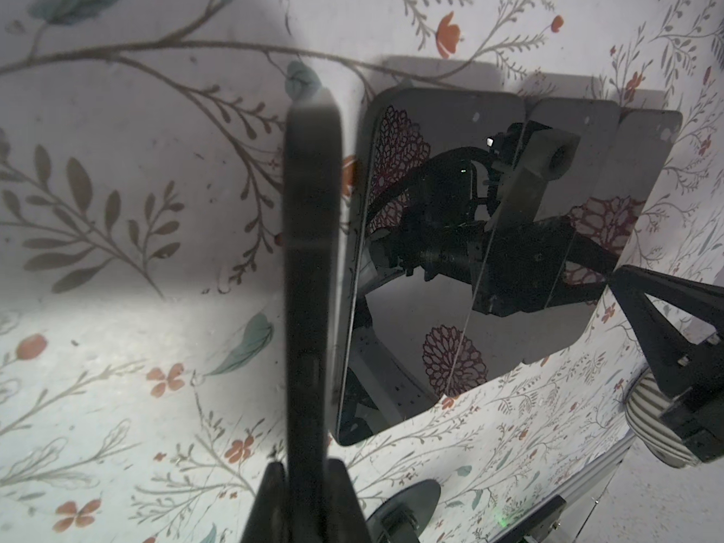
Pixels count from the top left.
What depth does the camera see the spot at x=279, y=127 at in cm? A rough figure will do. 10 cm.
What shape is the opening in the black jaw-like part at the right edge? The opening is roughly triangular.
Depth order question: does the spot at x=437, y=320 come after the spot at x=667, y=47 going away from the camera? Nope.
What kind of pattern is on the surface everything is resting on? Leafy branches and reddish-orange flowers
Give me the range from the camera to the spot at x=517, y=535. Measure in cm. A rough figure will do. 44 cm.
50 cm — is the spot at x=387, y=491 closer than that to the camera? Yep.
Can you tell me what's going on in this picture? A robot's gripper is over a table with a floral covering, where a shiny folding mirror-like panel reflects dark robotic machinery.
